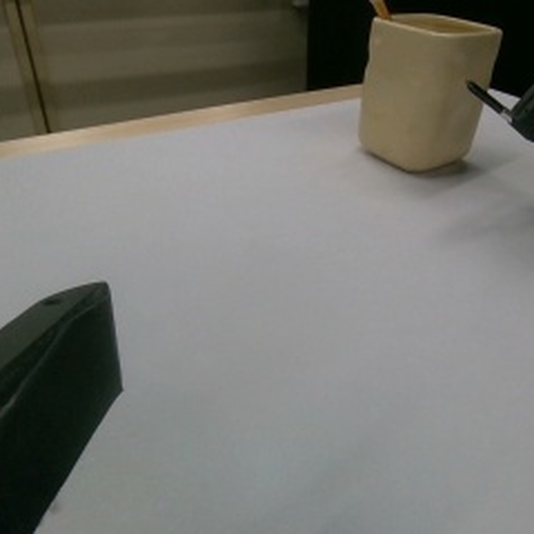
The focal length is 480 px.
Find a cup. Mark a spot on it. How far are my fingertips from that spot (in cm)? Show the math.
Where the fingertips would meet: pixel (339, 299), depth ≈ 11.4 cm
Cup: pixel (434, 50), depth ≈ 34.8 cm
Forward = object depth - fingertip depth = 34.8 - 11.4 = 23.4 cm
Right of the fingertips ≈ 8.9 cm
Down from the fingertips ≈ -16.5 cm
Total distance = sqrt(forward^2 + right^2 + down^2) = sqrt(23.4^2 + 8.9^2 + (-16.5)^2) = 30.0 cm
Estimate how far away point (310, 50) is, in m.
1.42
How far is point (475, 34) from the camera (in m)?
0.35
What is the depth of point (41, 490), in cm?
6.6
